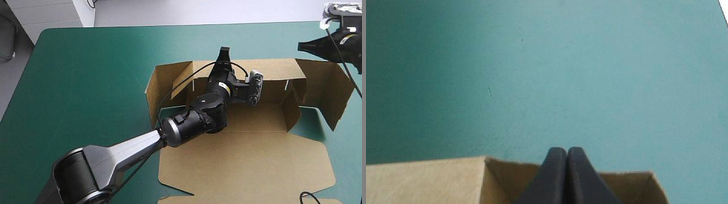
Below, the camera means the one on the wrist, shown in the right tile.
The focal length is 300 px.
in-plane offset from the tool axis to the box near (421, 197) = left 8.3 cm, then down 4.8 cm
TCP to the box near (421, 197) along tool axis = 4.1 cm
